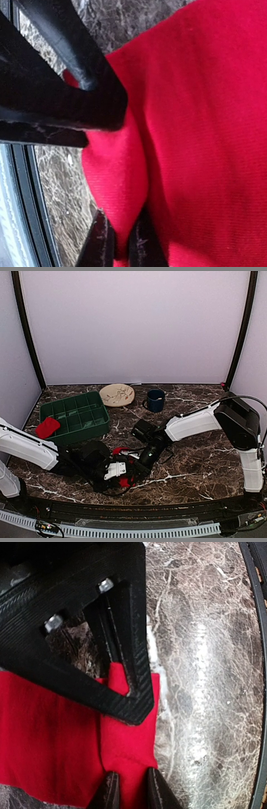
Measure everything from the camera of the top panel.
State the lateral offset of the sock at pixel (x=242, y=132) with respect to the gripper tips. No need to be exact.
Something like 1 inch to the right.
